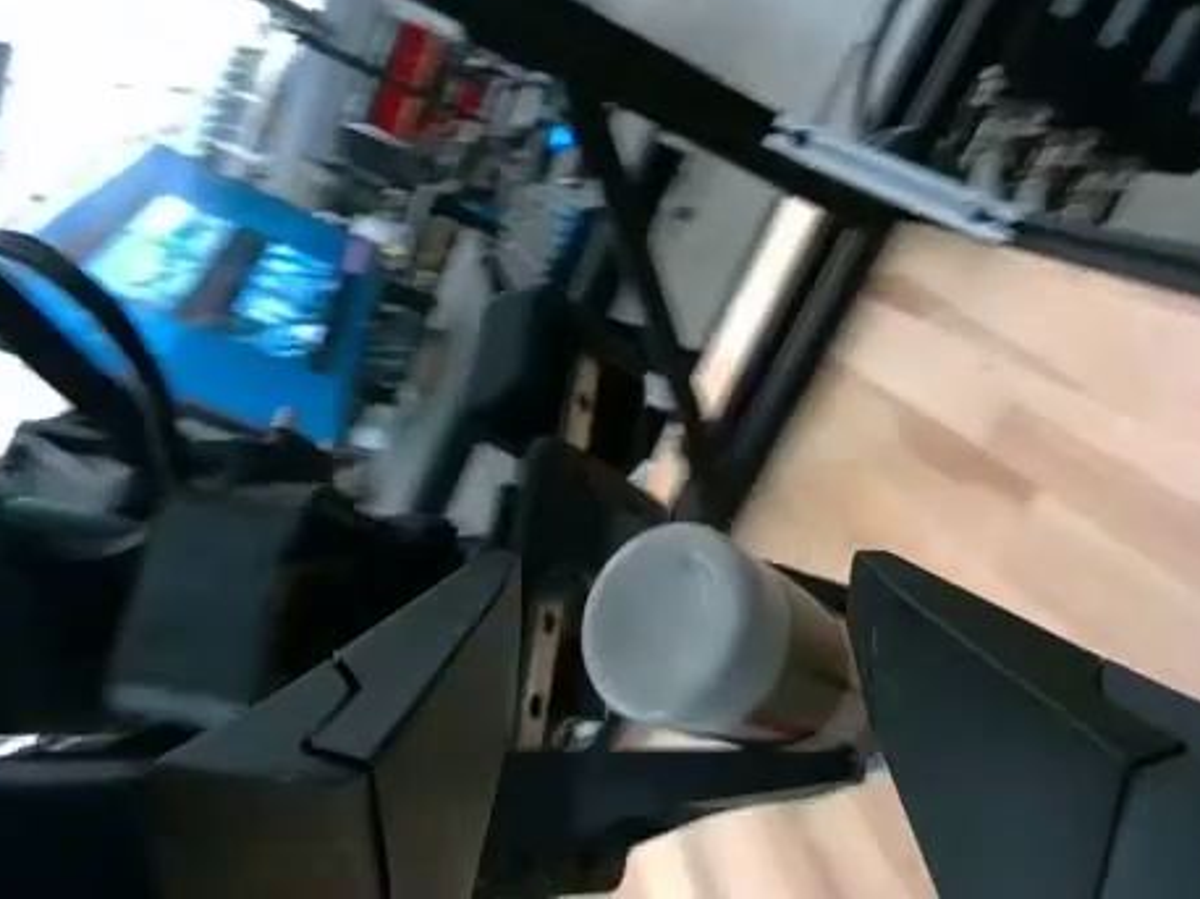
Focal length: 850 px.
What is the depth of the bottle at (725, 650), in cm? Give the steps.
Physical span ~ 3.0 cm
Edge pixels: (712, 738), (741, 552)
Span in pixels = sqrt((741 - 712)**2 + (738 - 552)**2) = 188 px
Depth = focal length * physical span / span in pixels = 850 * 3.0 / 188 = 13.6 cm
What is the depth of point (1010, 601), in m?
0.37
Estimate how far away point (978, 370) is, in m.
0.44
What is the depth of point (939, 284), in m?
0.49
